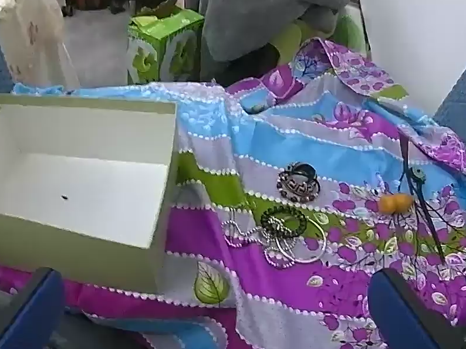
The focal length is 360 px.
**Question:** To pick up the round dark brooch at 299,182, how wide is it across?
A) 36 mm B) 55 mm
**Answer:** B) 55 mm

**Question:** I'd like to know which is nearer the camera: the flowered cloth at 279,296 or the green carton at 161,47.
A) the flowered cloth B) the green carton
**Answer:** A) the flowered cloth

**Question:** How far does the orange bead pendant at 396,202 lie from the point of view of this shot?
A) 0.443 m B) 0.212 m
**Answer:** A) 0.443 m

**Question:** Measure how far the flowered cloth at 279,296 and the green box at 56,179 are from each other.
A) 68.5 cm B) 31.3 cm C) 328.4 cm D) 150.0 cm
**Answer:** B) 31.3 cm

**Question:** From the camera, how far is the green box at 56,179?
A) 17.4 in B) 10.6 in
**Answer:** A) 17.4 in

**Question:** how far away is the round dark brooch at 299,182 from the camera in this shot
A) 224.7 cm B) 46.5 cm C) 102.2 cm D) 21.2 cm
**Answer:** B) 46.5 cm

